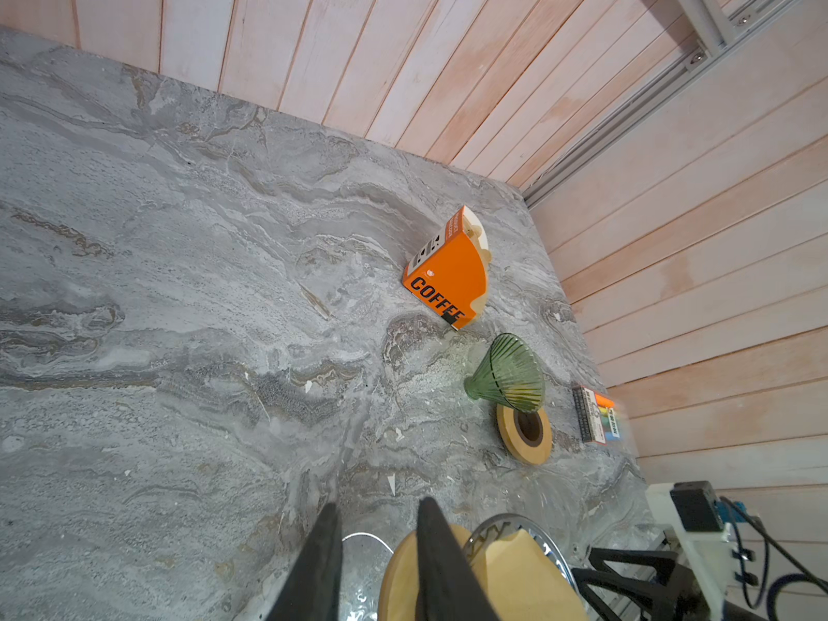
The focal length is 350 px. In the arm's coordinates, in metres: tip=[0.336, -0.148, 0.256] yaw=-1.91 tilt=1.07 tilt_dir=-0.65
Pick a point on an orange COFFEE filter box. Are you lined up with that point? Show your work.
Orange COFFEE filter box: pixel (446, 279)
Spot straight below the gripper: (220, 532)
Error right in the picture ≈ 0.214 m
Error up in the picture ≈ 0.271 m
Picture right, in the arm's axes = (cos(yaw), sin(yaw)) = (cos(-1.91), sin(-1.91)) = (-0.333, -0.943)
Picture up, in the arm's axes = (-sin(yaw), cos(yaw)) = (0.943, -0.333)
Move = error right · picture right + error up · picture up = 0.214 · (-0.333, -0.943) + 0.271 · (0.943, -0.333) = (0.184, -0.292) m
Goal = tip + move = (0.336, -0.148) + (0.184, -0.292) = (0.520, -0.440) m
Distance to move = √(0.184² + (-0.292)²) = 0.345 m
Lined up (within 0.02 m)? 0.345 ≥ 0.02, so no
